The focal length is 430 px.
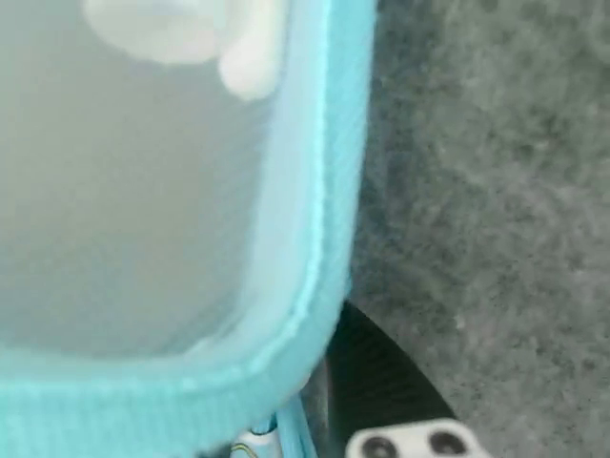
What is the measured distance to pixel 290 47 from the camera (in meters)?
0.12

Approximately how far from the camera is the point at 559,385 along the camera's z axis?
137 millimetres

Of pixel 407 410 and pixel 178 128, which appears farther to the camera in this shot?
pixel 178 128

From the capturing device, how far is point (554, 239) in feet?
0.42

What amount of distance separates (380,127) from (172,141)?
57 millimetres

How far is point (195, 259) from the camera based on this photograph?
12.2 centimetres

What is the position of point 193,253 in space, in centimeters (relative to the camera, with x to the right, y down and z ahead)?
(-3.4, 0.7, 12.1)

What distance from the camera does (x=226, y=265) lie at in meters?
0.12

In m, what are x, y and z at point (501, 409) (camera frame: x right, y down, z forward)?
(0.060, 0.057, 0.137)

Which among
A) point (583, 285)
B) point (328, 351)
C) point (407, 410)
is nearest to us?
point (407, 410)

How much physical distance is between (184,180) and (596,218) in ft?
0.40

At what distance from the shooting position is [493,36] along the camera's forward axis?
11.8cm

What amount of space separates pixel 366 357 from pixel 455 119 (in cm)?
6.9

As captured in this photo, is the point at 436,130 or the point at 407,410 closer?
the point at 407,410

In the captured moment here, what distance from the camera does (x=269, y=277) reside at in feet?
0.40

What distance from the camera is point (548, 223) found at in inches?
5.03

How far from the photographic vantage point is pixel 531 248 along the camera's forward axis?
12.9 centimetres

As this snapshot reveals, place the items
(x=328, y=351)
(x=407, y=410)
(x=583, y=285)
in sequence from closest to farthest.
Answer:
(x=407, y=410), (x=328, y=351), (x=583, y=285)

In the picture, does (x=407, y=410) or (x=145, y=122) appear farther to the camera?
(x=145, y=122)

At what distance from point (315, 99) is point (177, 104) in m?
0.04

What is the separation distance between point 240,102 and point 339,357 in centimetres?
7.3

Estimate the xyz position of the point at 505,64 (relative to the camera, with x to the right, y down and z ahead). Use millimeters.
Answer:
(53, -46, 119)

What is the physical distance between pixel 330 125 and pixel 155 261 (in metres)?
0.06
